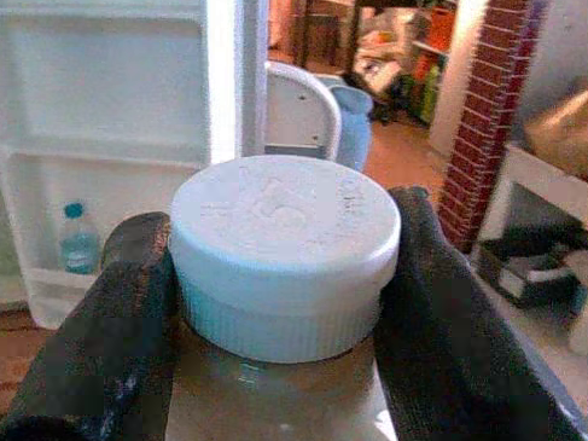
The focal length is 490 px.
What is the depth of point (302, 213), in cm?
7.8
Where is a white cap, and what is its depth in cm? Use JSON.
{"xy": [283, 242], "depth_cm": 7.1}
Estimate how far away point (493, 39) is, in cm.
139.8
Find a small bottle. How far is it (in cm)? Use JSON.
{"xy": [79, 238], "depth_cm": 82.5}
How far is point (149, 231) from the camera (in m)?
0.085
